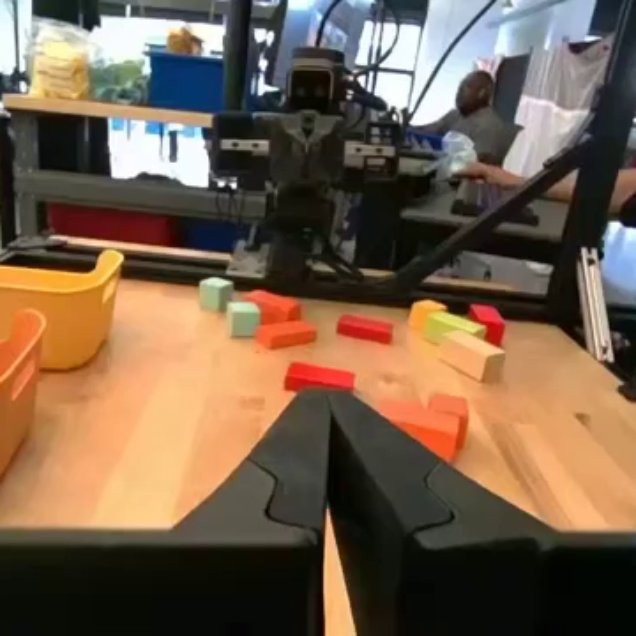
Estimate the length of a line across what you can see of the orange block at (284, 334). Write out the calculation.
Physical size ≈ 5.9 cm
Edge pixels: (257, 339), (315, 329)
Size in the image = √((315 - 257)² + (339 - 329)²) = 59 px
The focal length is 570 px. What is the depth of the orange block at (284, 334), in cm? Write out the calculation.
Depth = focal length × physical size / size in the image = 570 × 5.9 / 59 = 57.0 cm
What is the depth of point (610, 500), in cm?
38.4
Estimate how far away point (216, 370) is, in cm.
49.0
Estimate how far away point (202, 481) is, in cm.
35.7
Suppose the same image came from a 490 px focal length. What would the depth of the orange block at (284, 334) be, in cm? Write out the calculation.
Depth = focal length × physical size / size in the image = 490 × 5.9 / 59 = 49.0 cm
